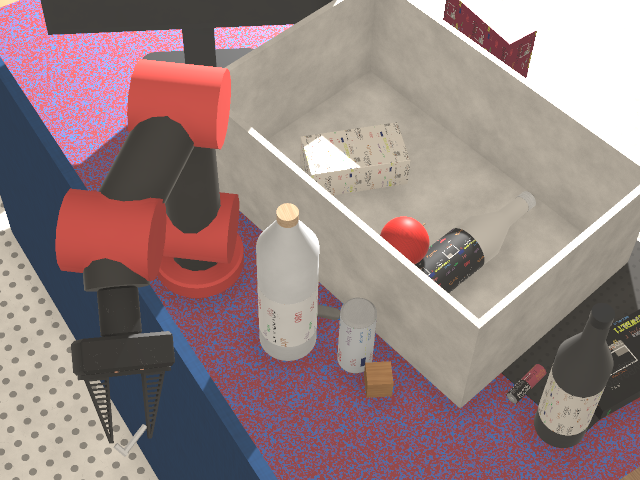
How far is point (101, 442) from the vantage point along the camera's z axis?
2.418m

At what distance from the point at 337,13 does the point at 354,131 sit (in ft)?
0.651

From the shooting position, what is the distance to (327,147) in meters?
1.958

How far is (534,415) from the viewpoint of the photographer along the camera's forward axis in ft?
5.710

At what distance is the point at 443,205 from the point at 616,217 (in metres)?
0.349

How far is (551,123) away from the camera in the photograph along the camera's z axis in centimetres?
184.5

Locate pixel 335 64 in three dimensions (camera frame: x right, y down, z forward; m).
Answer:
(0.027, -0.307, 2.056)

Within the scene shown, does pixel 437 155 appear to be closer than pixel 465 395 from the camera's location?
No

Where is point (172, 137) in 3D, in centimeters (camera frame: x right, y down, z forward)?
(-19.3, -13.4, 153.3)

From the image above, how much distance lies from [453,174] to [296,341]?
0.456 m

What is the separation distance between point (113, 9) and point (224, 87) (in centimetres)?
48.9

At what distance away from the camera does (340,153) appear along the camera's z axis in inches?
76.82

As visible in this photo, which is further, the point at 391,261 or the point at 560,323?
the point at 560,323

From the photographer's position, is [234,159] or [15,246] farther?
[15,246]

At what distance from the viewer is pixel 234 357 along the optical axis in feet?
5.872

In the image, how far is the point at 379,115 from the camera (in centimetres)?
209.0

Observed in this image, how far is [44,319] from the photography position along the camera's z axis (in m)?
2.595
